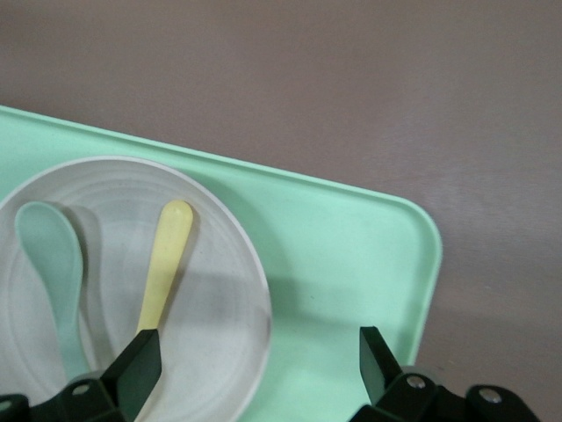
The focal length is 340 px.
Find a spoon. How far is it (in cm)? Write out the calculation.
Pixel: (176, 215)
Opposite edges: (149, 264), (175, 270)
Size in pixels = sqrt((175 - 149)**2 + (270 - 264)**2) = 27 px
True size ~ 1.8 cm
Distance from the camera = focal length * true size / size in pixels = 340 * 1.8 / 27 = 22.7 cm
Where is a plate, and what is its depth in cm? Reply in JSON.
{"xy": [215, 330], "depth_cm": 23.1}
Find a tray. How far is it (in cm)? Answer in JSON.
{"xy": [349, 255], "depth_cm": 22.4}
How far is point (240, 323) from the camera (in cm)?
22.9
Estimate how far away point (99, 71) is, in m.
0.233
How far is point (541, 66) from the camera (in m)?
0.217
